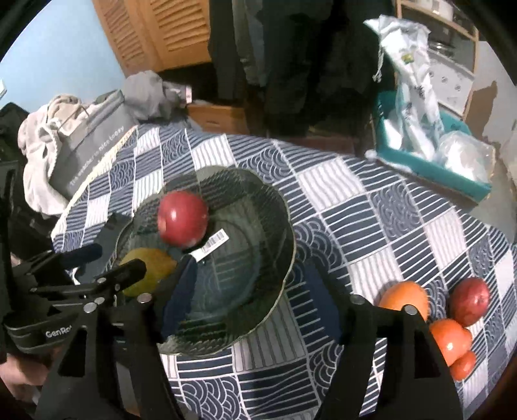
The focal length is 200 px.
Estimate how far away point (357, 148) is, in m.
0.56
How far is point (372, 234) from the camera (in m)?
0.21
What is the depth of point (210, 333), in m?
0.19
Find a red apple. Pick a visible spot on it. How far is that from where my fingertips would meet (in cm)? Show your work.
Where the fingertips would meet: at (251, 264), depth ≈ 12.9 cm
Red apple: at (182, 210), depth ≈ 22.4 cm
Forward = object depth - fingertip depth = 22.4 - 12.9 = 9.5 cm
Right of the fingertips ≈ -8.0 cm
Down from the fingertips ≈ -3.5 cm
Total distance = √(forward² + right² + down²) = √(9.5² + (-8.0)² + (-3.5)²) = 12.9 cm
